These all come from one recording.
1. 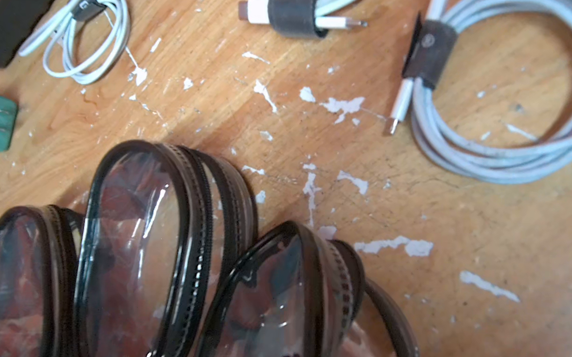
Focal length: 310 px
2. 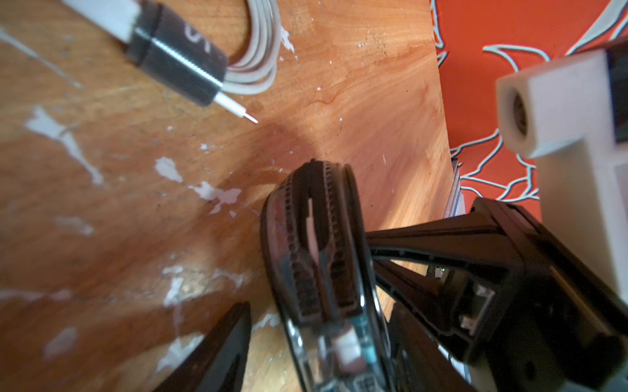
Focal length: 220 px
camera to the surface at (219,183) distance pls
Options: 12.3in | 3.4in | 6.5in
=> 3.4in
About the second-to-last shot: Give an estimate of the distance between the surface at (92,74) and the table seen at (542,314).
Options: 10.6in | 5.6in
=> 10.6in
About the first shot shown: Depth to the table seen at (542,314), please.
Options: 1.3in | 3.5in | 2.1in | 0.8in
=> 3.5in
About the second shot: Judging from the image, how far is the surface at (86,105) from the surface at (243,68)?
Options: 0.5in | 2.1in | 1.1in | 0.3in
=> 2.1in
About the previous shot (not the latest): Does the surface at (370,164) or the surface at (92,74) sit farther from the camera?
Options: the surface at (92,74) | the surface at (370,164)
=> the surface at (92,74)
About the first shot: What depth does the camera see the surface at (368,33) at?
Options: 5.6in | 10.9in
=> 5.6in
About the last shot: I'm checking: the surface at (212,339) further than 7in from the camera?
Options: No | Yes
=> No
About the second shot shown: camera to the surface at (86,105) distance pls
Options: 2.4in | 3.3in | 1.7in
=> 2.4in
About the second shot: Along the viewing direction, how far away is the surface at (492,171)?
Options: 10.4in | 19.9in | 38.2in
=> 19.9in
